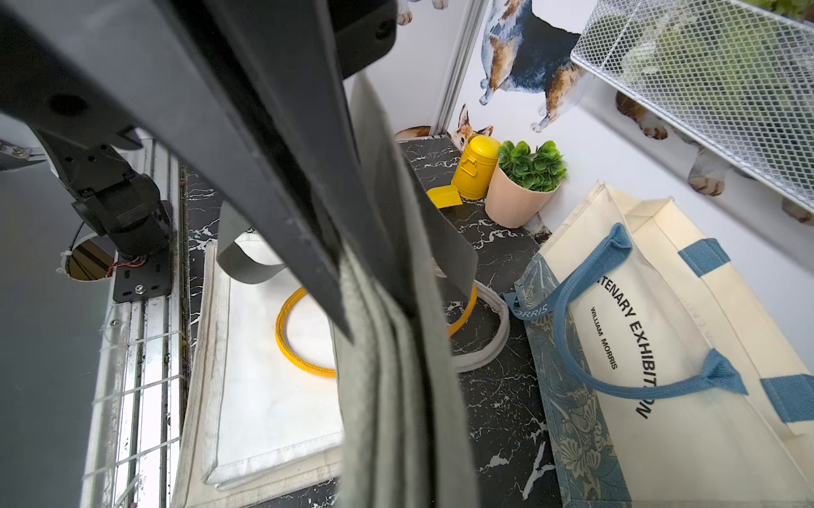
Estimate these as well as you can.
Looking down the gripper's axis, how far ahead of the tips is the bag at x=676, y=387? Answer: 5.2 inches.
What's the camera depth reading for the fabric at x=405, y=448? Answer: 1.9 inches.
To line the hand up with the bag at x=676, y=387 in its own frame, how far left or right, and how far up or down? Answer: 10.6 inches to the right and 5.4 inches down.
